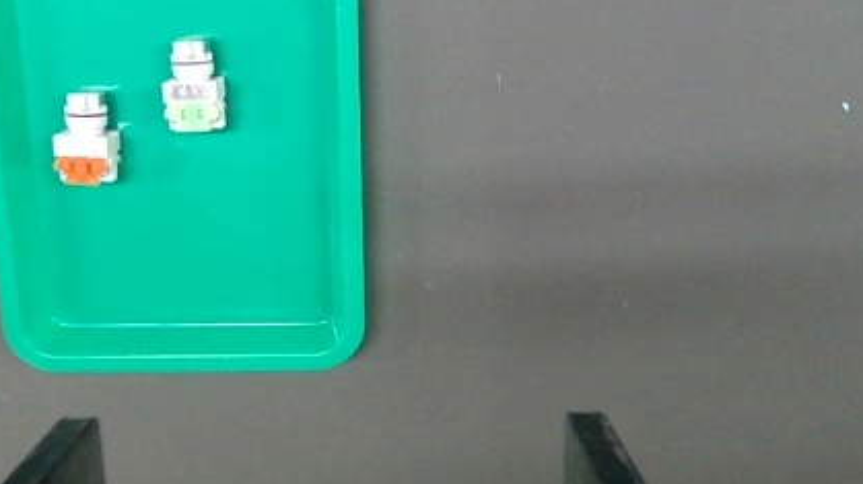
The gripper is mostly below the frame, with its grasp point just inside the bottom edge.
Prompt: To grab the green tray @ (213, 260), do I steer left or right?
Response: left

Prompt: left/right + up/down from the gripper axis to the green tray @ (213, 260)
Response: 12.0 cm to the left, then 4.5 cm down

